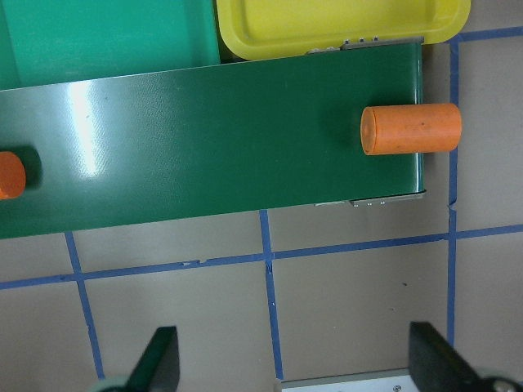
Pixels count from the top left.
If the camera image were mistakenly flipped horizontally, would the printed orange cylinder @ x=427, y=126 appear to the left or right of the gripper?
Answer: left
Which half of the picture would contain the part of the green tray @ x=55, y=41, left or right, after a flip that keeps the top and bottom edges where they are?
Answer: right
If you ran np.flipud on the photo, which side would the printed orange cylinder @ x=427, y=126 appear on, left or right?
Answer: right
